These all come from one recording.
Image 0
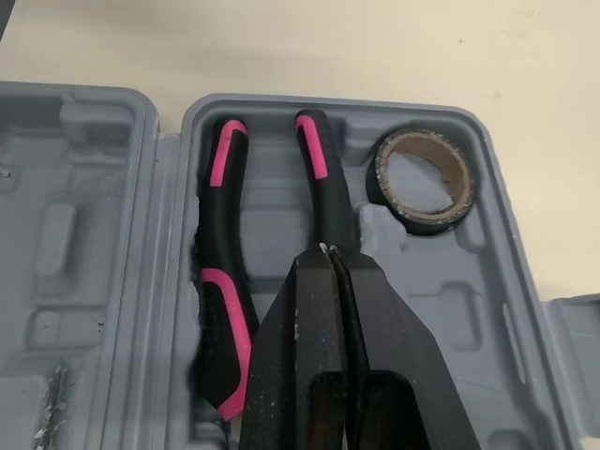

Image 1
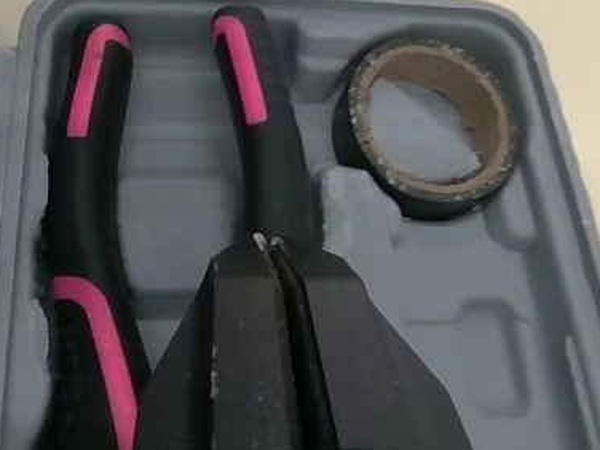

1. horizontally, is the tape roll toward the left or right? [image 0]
Right.
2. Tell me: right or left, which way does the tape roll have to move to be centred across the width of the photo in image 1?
Left.
